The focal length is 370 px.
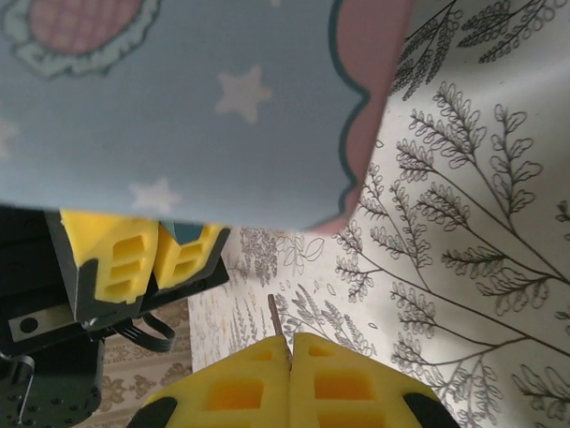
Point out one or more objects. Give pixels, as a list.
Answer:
- key [274,317]

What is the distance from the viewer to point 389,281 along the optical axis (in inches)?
4.48

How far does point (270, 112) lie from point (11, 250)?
0.481ft

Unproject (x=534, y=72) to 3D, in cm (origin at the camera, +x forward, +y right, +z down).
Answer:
(6.9, 4.8, -2.7)

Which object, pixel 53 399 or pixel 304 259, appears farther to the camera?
pixel 53 399

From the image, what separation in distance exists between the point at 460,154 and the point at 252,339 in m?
0.22

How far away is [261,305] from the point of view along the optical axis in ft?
0.79

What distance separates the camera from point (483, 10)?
7.8 centimetres

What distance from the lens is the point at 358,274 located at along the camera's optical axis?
0.13 m

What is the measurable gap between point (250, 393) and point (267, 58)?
0.06 m

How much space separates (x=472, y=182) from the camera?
0.08 m

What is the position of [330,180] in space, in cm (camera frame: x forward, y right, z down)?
(5.3, 0.7, -0.5)

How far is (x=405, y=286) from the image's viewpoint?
0.11 meters

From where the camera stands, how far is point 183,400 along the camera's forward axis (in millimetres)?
62

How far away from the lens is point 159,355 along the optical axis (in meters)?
0.73

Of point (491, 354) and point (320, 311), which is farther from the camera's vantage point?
point (320, 311)

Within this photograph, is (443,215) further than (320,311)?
No

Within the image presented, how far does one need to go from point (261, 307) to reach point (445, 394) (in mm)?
158
